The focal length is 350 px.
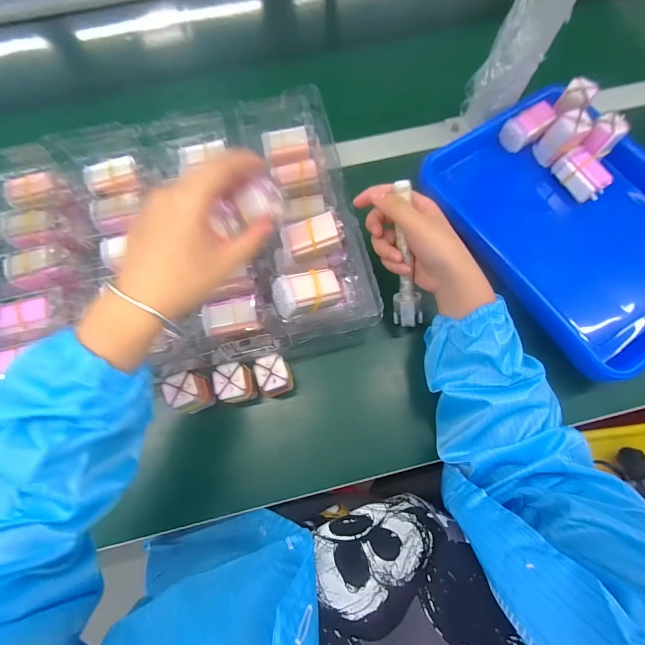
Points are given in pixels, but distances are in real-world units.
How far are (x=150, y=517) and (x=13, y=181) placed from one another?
41.8 centimetres

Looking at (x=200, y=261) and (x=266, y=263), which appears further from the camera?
(x=266, y=263)

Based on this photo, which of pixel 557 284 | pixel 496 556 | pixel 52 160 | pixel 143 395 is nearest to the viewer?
pixel 496 556

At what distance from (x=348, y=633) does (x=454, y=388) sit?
0.206 m

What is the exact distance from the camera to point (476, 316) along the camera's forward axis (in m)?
0.323

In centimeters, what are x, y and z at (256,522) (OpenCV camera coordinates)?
(-7.1, 21.4, 37.3)

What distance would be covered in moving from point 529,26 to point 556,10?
24mm

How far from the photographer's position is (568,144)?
0.415 m

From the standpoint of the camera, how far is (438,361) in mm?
345

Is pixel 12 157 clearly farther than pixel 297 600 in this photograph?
Yes

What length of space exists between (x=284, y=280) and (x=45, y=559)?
24.2 centimetres

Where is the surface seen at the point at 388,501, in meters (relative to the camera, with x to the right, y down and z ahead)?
(0.058, 0.159, 0.308)

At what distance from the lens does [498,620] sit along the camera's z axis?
182mm

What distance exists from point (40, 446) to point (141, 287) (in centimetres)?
11.0

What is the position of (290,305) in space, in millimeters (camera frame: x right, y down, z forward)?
(-28, -15, 307)

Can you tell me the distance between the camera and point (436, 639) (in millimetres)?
168

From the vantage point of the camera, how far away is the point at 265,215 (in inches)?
11.05

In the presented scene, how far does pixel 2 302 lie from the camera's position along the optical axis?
365mm

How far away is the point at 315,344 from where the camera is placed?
0.431m

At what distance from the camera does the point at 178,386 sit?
345 mm

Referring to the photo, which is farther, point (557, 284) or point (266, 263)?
point (557, 284)

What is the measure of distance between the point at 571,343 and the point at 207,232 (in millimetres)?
382

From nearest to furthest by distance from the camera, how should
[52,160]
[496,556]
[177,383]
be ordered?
[496,556] < [177,383] < [52,160]
